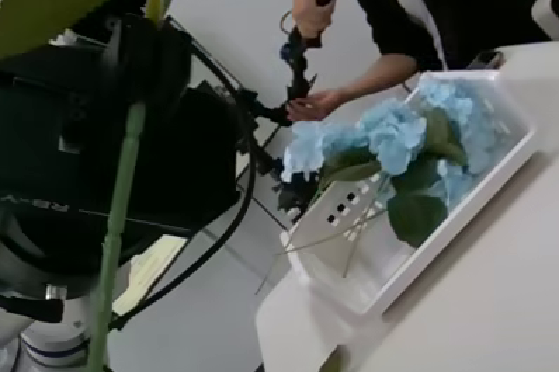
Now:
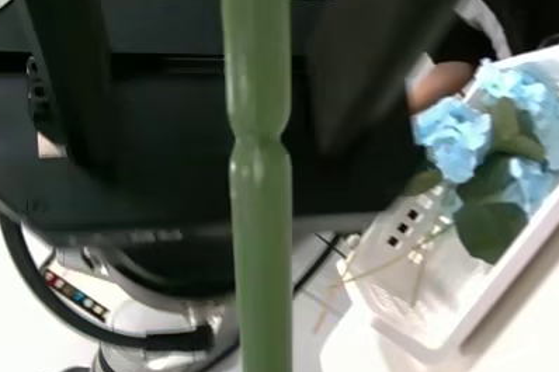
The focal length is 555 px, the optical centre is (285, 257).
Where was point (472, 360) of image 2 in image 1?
[392, 326]
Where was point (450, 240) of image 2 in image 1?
[382, 223]
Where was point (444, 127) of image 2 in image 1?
[386, 124]
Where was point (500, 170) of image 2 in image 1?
[429, 168]
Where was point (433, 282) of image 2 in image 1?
[363, 258]
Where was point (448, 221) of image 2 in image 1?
[382, 206]
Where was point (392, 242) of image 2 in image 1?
[331, 219]
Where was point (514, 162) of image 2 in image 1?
[441, 163]
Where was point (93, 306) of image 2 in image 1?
hidden
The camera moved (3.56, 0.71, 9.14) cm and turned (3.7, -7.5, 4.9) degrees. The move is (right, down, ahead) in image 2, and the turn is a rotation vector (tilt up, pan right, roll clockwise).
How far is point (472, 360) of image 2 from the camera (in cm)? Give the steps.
Match in image 1: (392, 326)
Lens distortion: small
Without the rotation = (392, 326) rotated by (-3.7, 7.5, -4.9) degrees = (479, 353)
Parallax in x = 479 − 472 = 7 px, too small to triangulate
Estimated depth ≈ 60.8 cm
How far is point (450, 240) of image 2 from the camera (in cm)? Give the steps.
Match in image 1: (382, 223)
Lens distortion: small
Without the rotation = (382, 223) rotated by (-3.7, 7.5, -4.9) degrees = (457, 247)
Parallax in x = 457 − 450 = 7 px, too small to triangulate
Estimated depth ≈ 81.7 cm
